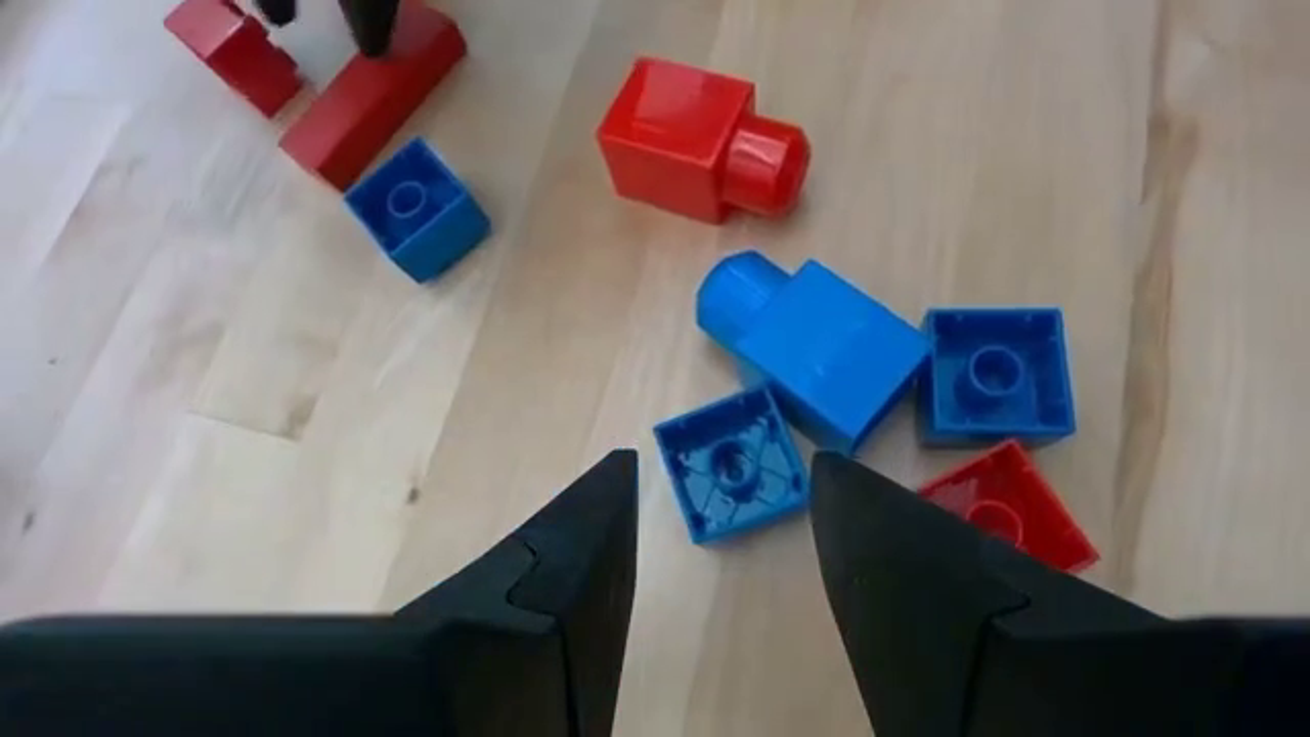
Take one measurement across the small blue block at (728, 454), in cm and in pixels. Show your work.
True span ≈ 3.3 cm
Opposite edges: (710, 404), (757, 528)
Span in the image = √((757 − 710)² + (528 − 404)²) = 133 px
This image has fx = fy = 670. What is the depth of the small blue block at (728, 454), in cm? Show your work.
Distance from the camera = focal length × true span ÷ span in the image = 670 × 3.3 ÷ 133 = 16.6 cm
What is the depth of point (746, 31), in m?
0.23
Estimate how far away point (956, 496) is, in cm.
15.9
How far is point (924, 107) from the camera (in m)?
0.21
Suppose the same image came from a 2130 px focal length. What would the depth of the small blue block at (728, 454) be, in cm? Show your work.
Distance from the camera = focal length × true span ÷ span in the image = 2130 × 3.3 ÷ 133 = 52.8 cm
